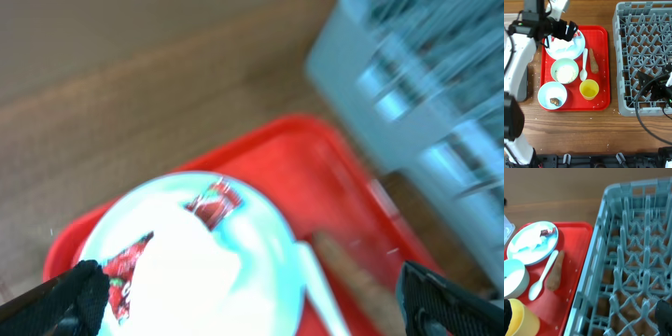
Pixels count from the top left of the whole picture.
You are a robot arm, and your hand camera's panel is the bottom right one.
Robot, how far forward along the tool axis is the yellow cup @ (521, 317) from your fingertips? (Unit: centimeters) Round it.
14 cm
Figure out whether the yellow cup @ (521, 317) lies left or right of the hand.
Left
